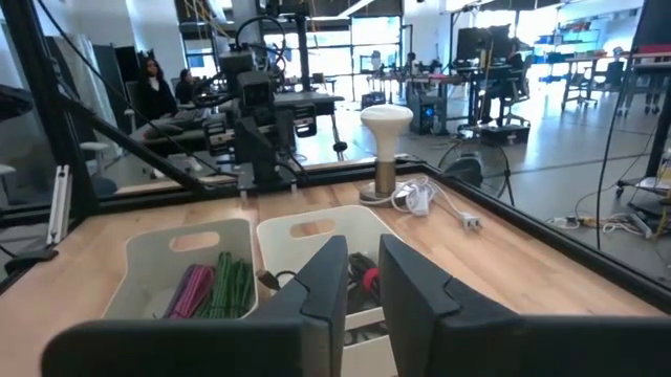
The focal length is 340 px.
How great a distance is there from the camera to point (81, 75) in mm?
3705

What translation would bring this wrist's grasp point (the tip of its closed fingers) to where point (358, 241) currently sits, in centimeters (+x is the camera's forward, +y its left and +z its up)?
(33.6, -2.2, -4.8)

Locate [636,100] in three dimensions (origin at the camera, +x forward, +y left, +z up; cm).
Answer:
(513.9, -463.7, 137.9)

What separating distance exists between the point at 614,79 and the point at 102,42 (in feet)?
22.318

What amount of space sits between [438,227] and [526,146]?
14.091 ft

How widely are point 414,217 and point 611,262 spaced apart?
267 millimetres

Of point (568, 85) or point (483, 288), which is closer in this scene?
point (483, 288)

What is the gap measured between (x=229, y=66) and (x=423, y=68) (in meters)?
4.615

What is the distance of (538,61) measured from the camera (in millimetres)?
4662

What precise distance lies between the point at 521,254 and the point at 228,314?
376 millimetres

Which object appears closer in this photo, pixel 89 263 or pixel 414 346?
pixel 414 346

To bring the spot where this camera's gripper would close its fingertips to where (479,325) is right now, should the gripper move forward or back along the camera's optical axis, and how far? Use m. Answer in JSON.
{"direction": "back", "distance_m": 0.057}

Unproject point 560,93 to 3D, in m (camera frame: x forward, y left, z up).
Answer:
(4.949, -3.341, 1.420)

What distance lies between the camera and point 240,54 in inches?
21.69

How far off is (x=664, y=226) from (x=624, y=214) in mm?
279

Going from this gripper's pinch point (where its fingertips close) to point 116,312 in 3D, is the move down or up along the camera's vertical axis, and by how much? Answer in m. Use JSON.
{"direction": "down", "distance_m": 0.098}

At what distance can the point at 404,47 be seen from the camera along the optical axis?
4.725 m

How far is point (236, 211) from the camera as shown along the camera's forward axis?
653mm

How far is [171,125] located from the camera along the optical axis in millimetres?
1191

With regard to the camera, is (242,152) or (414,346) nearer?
(414,346)

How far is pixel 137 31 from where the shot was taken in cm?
443.9

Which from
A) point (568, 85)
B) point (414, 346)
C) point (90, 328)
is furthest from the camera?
point (568, 85)

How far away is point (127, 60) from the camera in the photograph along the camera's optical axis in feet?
14.743

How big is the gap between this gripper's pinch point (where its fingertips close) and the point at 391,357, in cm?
20.8

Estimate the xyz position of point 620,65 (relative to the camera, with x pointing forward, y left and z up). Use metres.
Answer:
(4.432, -3.780, 1.644)

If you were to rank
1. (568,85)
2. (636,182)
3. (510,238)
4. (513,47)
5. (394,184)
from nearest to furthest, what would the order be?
(510,238), (394,184), (636,182), (513,47), (568,85)

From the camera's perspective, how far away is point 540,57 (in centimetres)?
464.2
